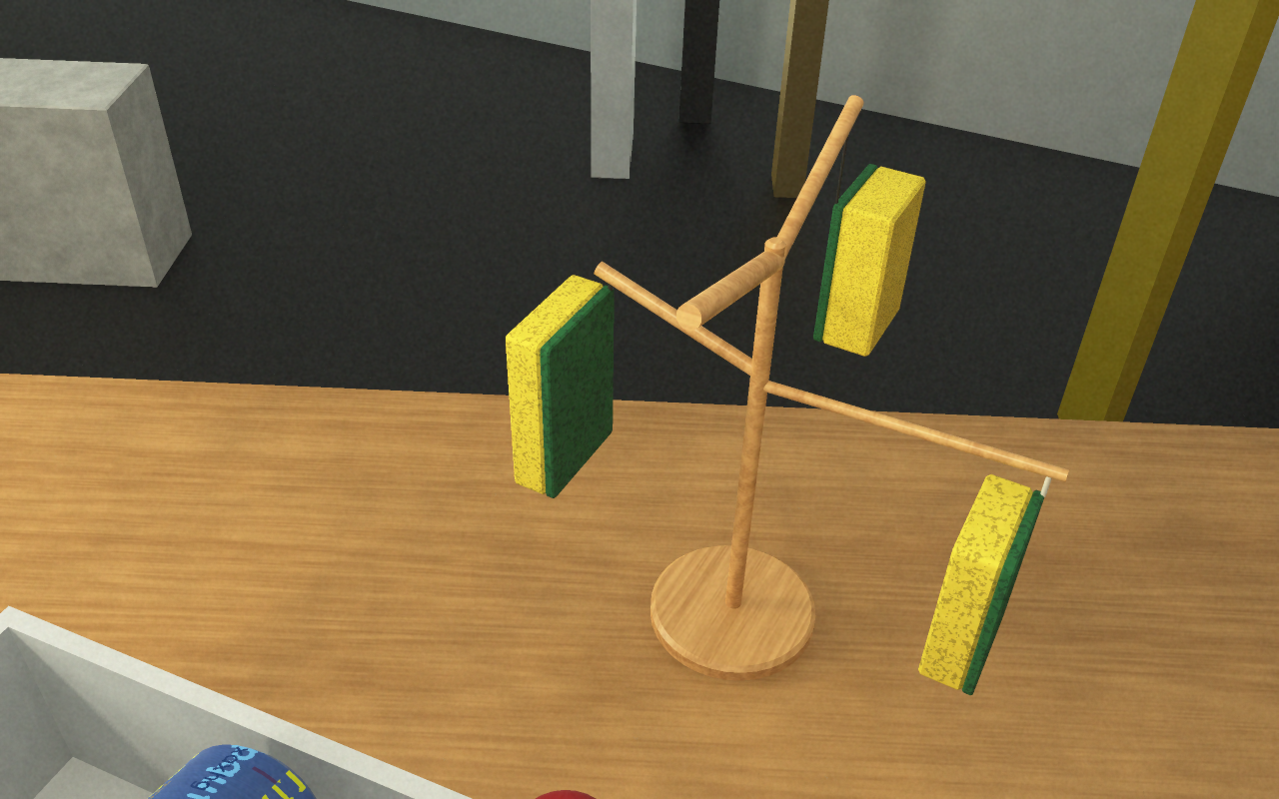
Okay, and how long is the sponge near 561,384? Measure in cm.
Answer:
Somewhere around 12.4 centimeters.
